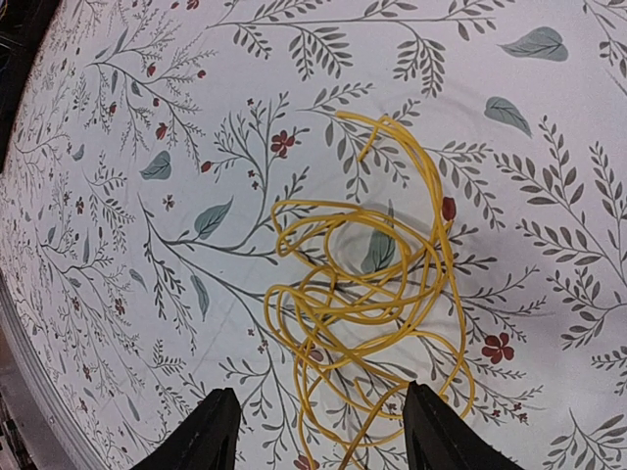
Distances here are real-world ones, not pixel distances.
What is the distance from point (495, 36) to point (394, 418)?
184mm

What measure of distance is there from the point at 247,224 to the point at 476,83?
0.426 feet

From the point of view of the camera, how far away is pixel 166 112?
0.648 feet

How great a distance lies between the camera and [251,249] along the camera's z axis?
0.561 ft

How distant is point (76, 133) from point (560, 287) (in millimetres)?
380

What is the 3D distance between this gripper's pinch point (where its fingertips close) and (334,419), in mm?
76

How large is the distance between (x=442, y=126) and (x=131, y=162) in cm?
20.5

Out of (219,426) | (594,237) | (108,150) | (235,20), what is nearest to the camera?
(219,426)

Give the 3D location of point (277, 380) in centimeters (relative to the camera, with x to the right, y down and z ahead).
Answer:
(-2.0, 7.9, 16.7)

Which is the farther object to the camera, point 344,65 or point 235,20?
point 235,20

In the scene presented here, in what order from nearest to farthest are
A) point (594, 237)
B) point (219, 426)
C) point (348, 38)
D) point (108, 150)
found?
point (219, 426) < point (594, 237) < point (348, 38) < point (108, 150)

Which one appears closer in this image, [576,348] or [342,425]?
[576,348]

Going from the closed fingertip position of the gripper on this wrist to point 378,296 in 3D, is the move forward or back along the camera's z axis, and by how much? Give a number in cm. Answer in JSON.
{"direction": "forward", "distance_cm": 5.1}

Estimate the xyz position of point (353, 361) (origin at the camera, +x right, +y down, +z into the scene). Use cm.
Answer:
(1.8, 6.0, 14.8)

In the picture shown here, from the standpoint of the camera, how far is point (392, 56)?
5.37 inches

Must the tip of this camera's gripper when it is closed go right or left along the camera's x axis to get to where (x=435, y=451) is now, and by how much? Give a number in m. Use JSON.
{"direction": "right", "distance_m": 0.030}

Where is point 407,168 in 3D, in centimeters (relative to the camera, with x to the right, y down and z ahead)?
(3.9, -2.7, 13.7)

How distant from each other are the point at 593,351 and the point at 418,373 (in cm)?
8.1

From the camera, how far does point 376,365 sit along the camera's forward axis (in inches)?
5.69

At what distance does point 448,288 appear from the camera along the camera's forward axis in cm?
13.1

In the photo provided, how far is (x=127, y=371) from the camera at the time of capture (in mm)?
229

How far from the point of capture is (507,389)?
11.9 centimetres

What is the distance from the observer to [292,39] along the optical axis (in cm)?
15.7

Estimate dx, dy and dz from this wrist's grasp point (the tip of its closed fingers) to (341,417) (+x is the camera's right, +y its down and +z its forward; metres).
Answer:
(0.012, 0.042, 0.059)

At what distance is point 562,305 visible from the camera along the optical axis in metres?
0.11

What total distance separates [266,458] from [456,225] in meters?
0.17

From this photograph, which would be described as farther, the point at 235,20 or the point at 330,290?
the point at 235,20
